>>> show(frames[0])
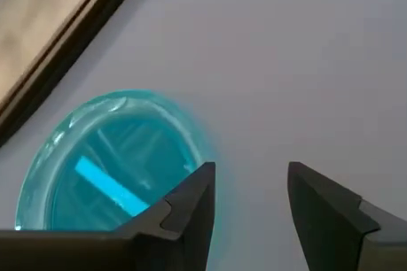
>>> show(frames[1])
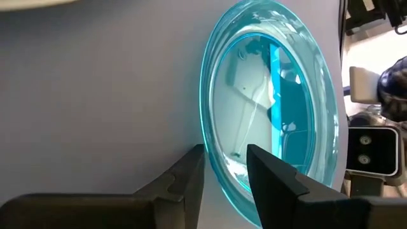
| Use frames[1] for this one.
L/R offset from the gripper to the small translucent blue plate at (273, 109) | Right by 42 mm |
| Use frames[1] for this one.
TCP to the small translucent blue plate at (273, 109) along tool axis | 54 mm |
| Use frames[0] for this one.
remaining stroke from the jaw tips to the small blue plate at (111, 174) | 85 mm |
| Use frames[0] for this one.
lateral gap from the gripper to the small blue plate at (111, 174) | Left by 92 mm |
